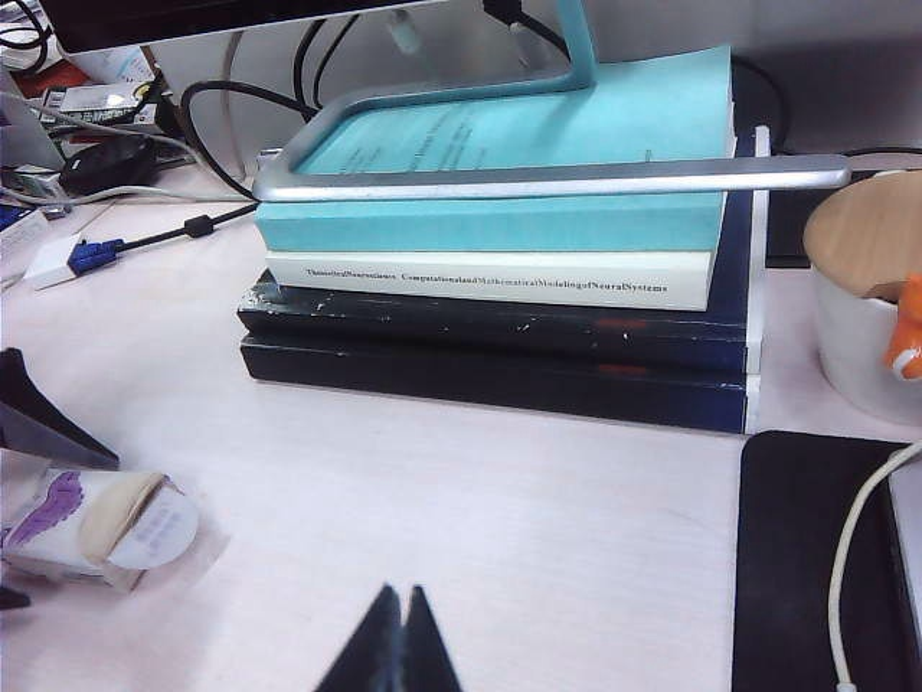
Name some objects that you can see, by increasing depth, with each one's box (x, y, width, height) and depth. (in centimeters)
- white cable: [827, 441, 95, 251], 25.5 cm
- white cup: [813, 267, 109, 158], 27.8 cm
- wooden lid: [804, 172, 118, 129], 27.8 cm
- black book: [241, 333, 518, 99], 30.6 cm
- white book: [267, 251, 446, 60], 31.5 cm
- teal book: [256, 46, 477, 208], 36.3 cm

